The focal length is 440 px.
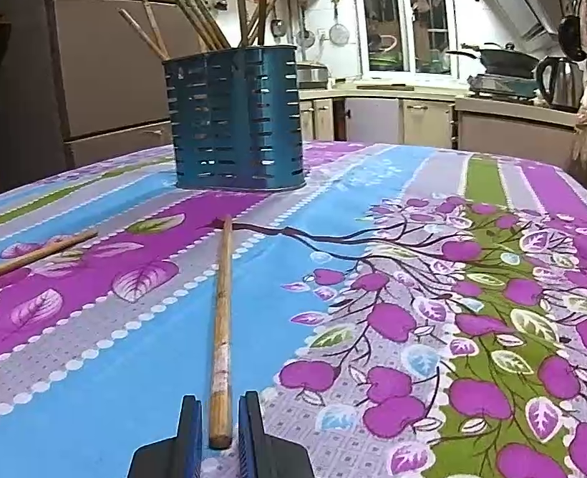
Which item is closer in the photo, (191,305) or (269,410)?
(269,410)

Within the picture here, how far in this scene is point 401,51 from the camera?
10.585 ft

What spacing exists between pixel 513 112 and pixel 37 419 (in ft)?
5.18

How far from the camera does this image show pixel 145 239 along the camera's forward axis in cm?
29.7

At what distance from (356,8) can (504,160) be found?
3.03 metres

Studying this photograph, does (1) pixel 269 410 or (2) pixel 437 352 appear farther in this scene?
(2) pixel 437 352

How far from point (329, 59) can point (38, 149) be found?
2.79 m

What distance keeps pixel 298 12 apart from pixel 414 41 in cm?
93.2

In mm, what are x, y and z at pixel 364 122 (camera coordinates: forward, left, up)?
(2966, -507, 802)

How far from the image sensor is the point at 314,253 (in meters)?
0.26

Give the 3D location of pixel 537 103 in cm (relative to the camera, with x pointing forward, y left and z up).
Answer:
(154.9, -101.5, 56.9)

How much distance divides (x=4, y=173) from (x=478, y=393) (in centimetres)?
127.9

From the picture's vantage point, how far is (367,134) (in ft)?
9.78

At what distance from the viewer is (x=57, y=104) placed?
864mm

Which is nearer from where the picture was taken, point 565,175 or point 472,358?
point 472,358

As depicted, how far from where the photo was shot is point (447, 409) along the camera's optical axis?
12.7cm

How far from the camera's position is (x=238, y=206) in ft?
1.20

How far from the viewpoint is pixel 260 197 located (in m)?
0.39

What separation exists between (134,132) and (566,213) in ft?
3.18

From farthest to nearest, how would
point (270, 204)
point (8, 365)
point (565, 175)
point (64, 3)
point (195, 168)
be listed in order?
point (64, 3) > point (565, 175) > point (195, 168) > point (270, 204) > point (8, 365)

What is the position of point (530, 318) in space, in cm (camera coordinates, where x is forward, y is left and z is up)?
(17.7, -10.9, -3.2)

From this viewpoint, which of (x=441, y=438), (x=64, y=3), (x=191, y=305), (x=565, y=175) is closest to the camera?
(x=441, y=438)

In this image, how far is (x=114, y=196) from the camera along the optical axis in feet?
1.46
